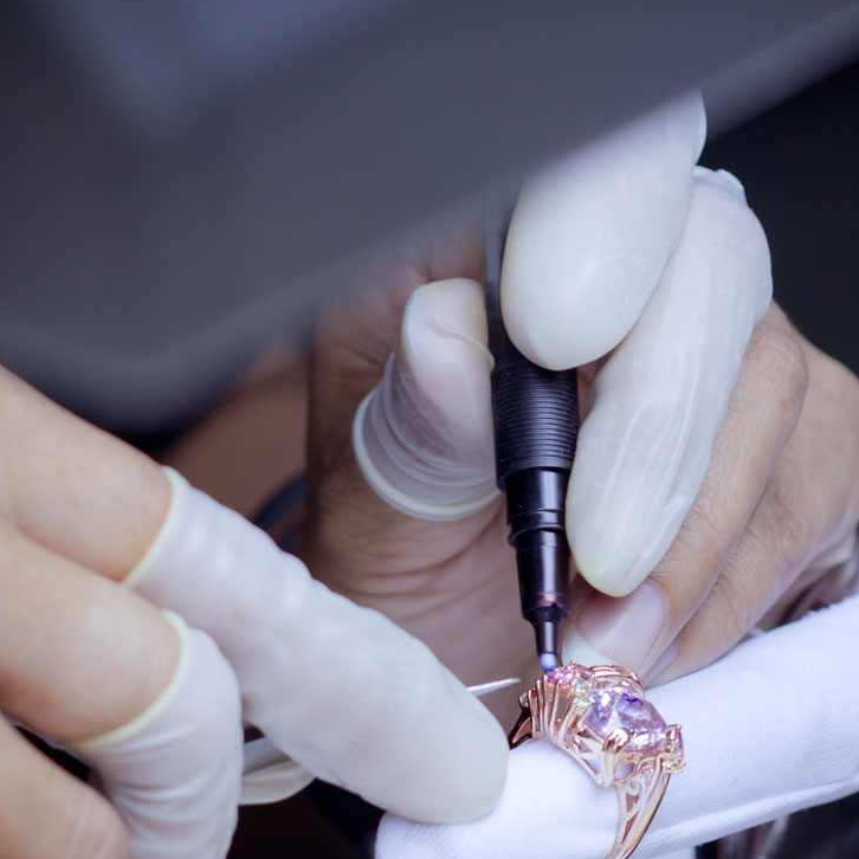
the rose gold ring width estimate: 2.0 cm
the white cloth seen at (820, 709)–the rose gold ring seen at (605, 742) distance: 3.8 cm
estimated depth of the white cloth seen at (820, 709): 32.7 cm
